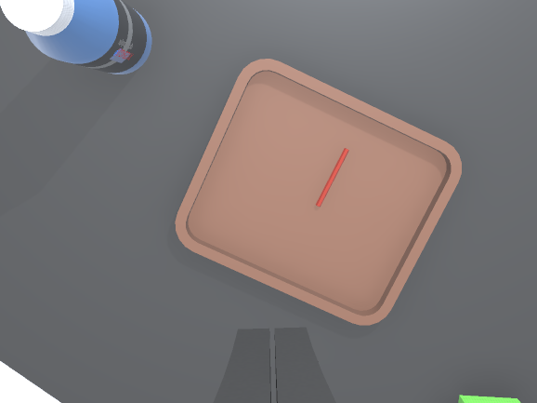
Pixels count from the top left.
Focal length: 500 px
To reach the bottle, the hand has to go left.
Measured at the fingertips, my distance to the surface at 243,221 is 27.0 cm.
The lateral shift required before the jaws line up with the driver bit is 4.8 cm right.
Compared with the fingertips, the tray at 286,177 sits off to the side by 1.4 cm right.
